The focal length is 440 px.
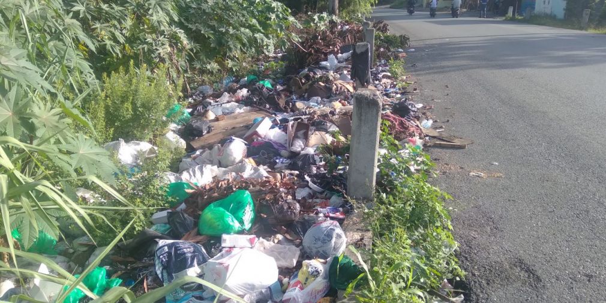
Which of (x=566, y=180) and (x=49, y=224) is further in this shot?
(x=566, y=180)

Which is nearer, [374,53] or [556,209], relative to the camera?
[556,209]

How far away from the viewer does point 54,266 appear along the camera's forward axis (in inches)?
66.0

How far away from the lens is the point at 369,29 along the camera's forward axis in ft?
27.0

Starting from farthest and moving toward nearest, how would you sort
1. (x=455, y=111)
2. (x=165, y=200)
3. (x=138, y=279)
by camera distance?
(x=455, y=111)
(x=165, y=200)
(x=138, y=279)

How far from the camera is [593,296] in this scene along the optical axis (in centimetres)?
255

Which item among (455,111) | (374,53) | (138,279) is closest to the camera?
(138,279)

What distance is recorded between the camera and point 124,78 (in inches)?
194

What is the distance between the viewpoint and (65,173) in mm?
3027

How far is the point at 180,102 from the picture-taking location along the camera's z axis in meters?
6.70

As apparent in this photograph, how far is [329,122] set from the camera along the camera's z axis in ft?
17.9

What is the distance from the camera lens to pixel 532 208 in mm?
3564

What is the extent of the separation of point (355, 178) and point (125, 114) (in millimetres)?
2576

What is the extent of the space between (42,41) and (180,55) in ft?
13.6

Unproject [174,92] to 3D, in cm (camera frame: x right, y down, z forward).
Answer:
(-159, -73, 549)

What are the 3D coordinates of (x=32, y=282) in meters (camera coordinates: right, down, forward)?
(-1.56, 0.76, 2.56)

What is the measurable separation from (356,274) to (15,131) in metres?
1.88

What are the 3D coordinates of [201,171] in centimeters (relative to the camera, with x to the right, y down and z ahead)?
(-97, 19, 428)

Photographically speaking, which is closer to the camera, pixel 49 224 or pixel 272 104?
pixel 49 224

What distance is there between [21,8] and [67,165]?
1227 mm

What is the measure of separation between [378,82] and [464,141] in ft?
10.8

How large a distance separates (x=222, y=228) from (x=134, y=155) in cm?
187

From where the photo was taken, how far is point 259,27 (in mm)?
8898
